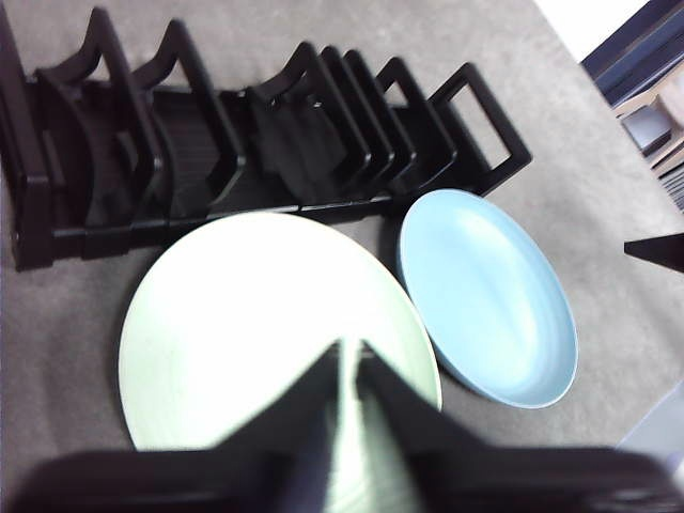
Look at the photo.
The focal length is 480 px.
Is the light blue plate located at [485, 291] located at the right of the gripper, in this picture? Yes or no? Yes.
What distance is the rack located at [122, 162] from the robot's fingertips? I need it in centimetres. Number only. 22.7
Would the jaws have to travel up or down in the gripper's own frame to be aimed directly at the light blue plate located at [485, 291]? down
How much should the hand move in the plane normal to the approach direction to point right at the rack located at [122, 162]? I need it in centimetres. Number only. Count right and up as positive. [-13.7, 2.2]
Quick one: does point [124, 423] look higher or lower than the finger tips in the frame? Lower.
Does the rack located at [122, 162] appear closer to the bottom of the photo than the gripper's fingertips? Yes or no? No.
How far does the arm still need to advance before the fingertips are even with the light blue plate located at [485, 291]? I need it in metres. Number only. 0.290
